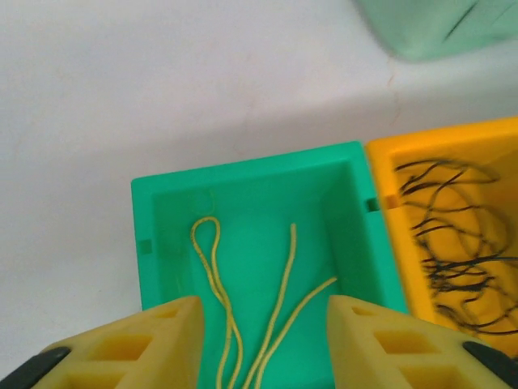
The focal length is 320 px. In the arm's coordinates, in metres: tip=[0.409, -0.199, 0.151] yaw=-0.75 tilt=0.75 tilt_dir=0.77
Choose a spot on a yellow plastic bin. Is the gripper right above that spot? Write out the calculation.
Yellow plastic bin: at (447, 181)
Where the gripper would land: (257, 301)
Gap right in the image ≈ 0.138 m
Gap up in the image ≈ 0.081 m
Image right, in the arm's axes = (cos(yaw), sin(yaw)) = (cos(-0.75), sin(-0.75)) = (0.732, -0.682)
Image up, in the arm's axes = (-sin(yaw), cos(yaw)) = (0.682, 0.732)
Move = gap right × image right + gap up × image up = 0.138 × (0.732, -0.682) + 0.081 × (0.682, 0.732) = (0.156, -0.035) m
Goal = tip + move = (0.409, -0.199) + (0.156, -0.035) = (0.565, -0.234) m
Distance to move = √(0.156² + (-0.035)²) = 0.160 m
Lined up (within 0.02 m)? 0.160 ≥ 0.02, so no
